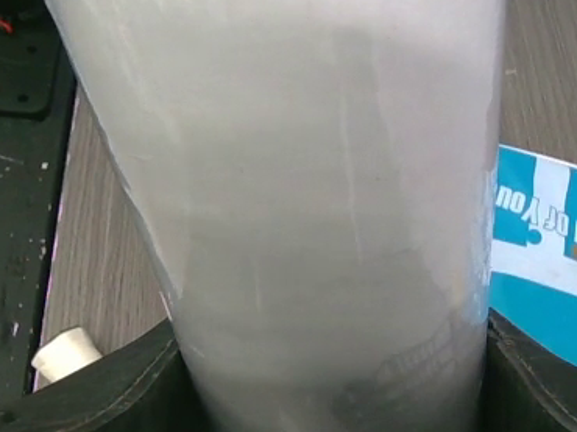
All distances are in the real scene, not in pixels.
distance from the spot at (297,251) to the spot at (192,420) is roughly 5.6 centimeters
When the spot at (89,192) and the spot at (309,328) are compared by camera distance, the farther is the spot at (89,192).
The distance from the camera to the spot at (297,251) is 7.8 centimeters.
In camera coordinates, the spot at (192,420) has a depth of 11.8 centimeters.
